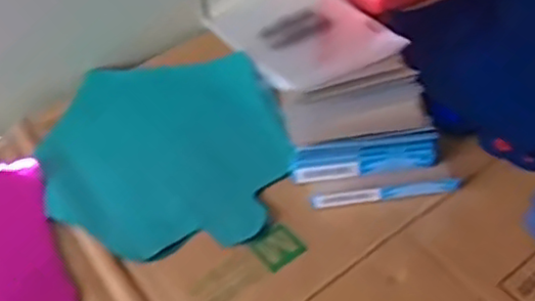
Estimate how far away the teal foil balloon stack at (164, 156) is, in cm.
59.2
